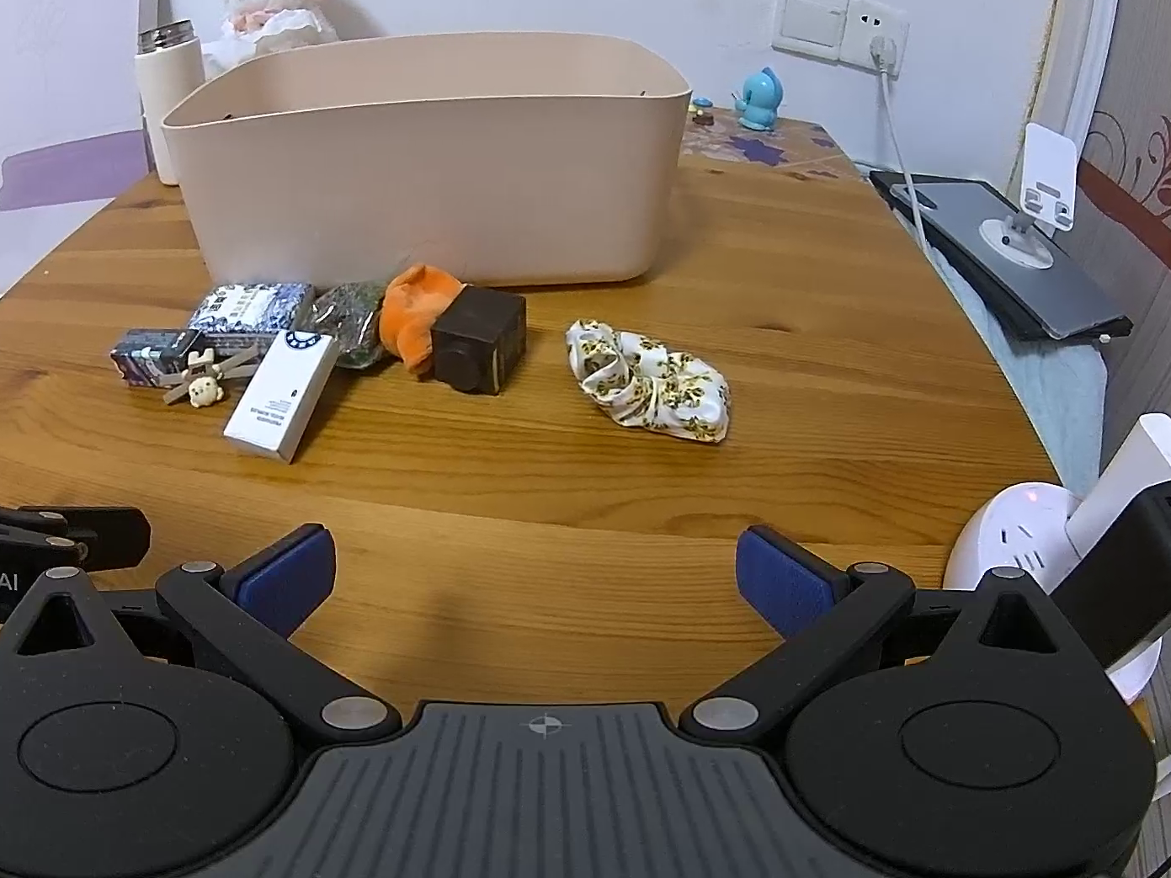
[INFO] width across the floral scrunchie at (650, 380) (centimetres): 4
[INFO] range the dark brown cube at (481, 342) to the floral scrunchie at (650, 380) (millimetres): 76
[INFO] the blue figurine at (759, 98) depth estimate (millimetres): 609
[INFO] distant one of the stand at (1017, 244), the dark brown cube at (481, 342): stand
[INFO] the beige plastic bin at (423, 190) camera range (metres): 0.30
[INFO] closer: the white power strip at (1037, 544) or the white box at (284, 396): white power strip
